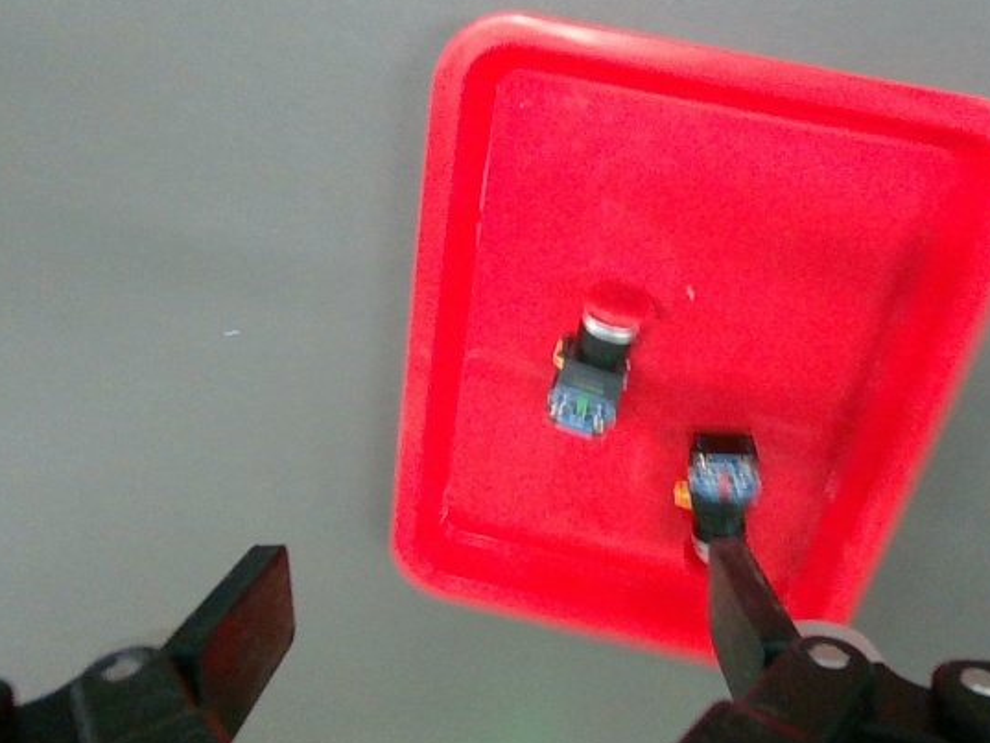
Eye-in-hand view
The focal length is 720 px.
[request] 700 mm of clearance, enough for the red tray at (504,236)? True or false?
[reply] True.
